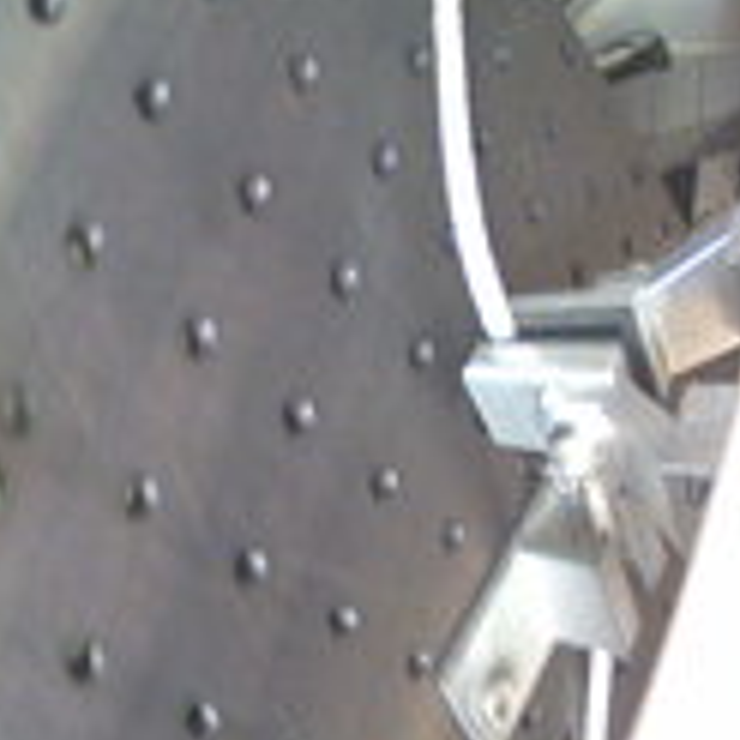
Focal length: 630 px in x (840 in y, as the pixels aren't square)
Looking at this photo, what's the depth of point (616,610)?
~14.9 cm

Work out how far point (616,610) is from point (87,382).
~12.9 cm

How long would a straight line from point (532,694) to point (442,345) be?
~8.3 cm

